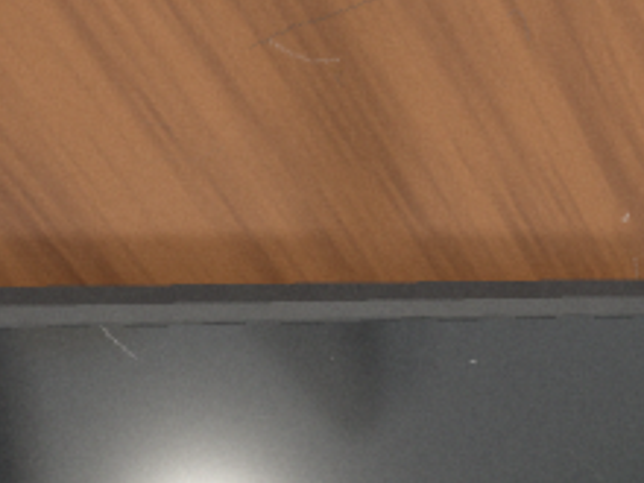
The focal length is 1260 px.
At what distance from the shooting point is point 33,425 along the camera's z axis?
0.15 metres

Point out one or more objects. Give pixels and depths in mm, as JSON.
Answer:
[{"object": "phone", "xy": [118, 469], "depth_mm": 153}]

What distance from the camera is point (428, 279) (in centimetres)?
16.1

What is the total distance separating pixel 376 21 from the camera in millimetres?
145

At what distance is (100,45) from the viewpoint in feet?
0.46
